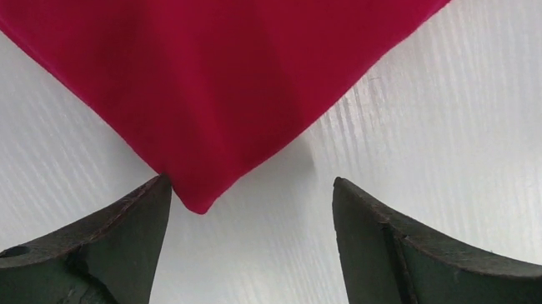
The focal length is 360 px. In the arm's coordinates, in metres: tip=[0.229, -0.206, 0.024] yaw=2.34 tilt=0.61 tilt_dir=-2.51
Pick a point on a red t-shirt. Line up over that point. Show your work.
Red t-shirt: at (210, 48)
Where the gripper would land: (248, 179)
Gap right in the image ≈ -0.015 m
Gap up in the image ≈ 0.055 m
Image right, in the arm's axes = (cos(yaw), sin(yaw)) = (cos(2.34), sin(2.34)) = (-0.696, 0.718)
Image up, in the arm's axes = (-sin(yaw), cos(yaw)) = (-0.718, -0.696)
Move = gap right × image right + gap up × image up = -0.015 × (-0.696, 0.718) + 0.055 × (-0.718, -0.696) = (-0.029, -0.049) m
Target = tip + move = (0.229, -0.206) + (-0.029, -0.049) = (0.200, -0.255) m
Length of the move = √((-0.029)² + (-0.049)²) = 0.057 m
Lined up before moving (within 0.02 m)? 0.057 ≥ 0.02, so no
